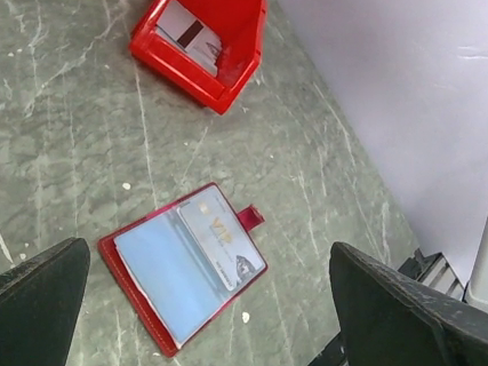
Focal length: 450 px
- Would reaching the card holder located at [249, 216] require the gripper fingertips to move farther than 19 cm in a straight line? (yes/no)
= yes
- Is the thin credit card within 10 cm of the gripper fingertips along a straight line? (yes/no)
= no
